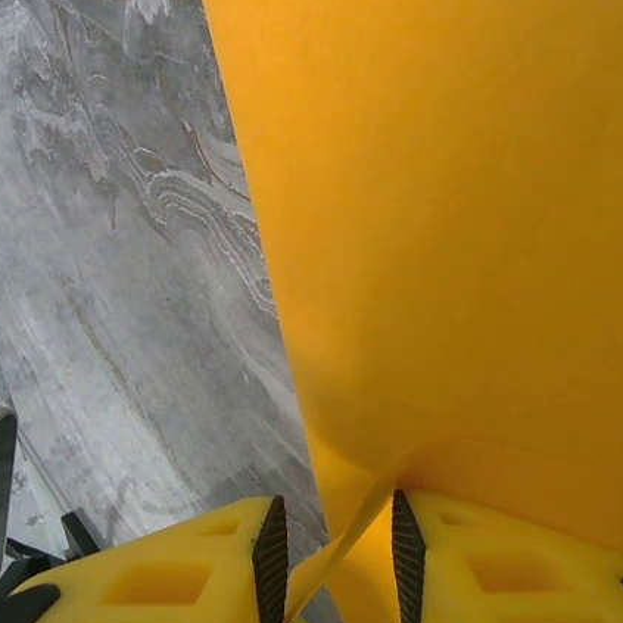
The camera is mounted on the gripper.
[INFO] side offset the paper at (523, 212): Right 2 cm
